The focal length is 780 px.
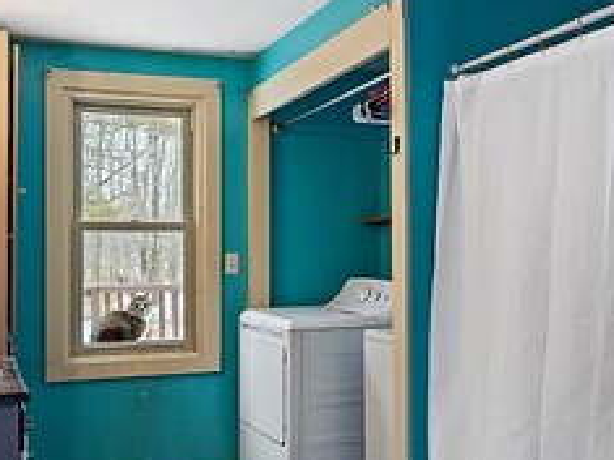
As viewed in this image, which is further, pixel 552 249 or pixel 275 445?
pixel 275 445

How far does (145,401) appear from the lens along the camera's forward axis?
393 cm

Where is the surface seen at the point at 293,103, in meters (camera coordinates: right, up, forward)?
(-0.07, 0.61, 3.85)

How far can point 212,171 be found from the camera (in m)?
4.12

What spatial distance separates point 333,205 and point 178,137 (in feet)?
2.99

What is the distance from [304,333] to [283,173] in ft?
3.68

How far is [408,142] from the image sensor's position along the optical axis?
8.84 ft

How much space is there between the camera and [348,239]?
4.34 metres

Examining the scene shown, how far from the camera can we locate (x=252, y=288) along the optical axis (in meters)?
4.12

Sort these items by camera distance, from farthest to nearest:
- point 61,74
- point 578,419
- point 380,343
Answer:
point 61,74 > point 380,343 > point 578,419

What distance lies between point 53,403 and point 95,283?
2.10ft

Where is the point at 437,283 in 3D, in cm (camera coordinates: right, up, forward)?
(43, -18, 259)

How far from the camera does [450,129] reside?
2614 mm

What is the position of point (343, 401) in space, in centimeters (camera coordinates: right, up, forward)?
(16, -78, 349)

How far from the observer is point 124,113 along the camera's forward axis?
13.5 feet

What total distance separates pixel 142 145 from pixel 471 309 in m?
2.29

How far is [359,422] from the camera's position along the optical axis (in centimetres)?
351

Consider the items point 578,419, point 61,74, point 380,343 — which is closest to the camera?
point 578,419

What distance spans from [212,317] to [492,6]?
2.09m

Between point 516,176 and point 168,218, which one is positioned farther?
point 168,218

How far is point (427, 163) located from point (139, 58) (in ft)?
6.44

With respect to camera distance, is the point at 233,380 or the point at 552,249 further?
the point at 233,380

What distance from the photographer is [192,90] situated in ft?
13.5
